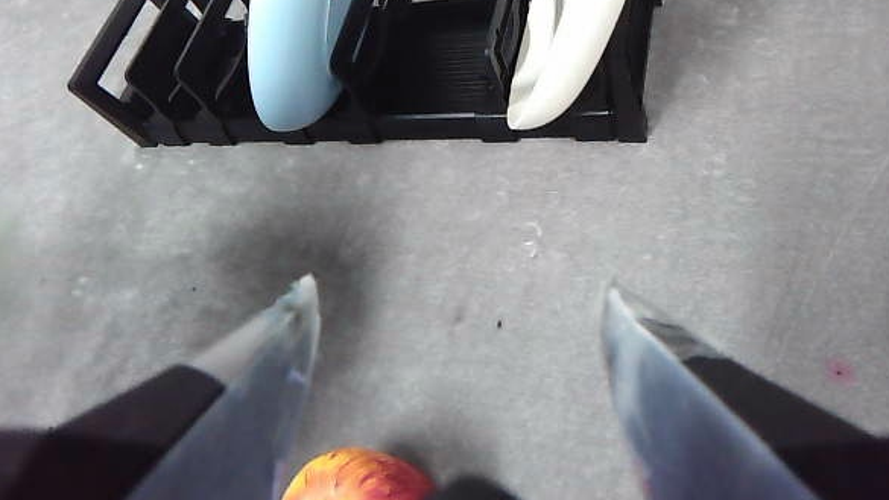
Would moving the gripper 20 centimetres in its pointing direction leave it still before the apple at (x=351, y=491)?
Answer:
no
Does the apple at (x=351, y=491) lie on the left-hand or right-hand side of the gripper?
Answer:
left
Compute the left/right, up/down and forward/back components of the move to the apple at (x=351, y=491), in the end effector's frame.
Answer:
left by 4.4 centimetres, down by 15.4 centimetres, forward by 10.1 centimetres
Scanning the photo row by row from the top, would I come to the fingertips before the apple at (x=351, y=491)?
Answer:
yes
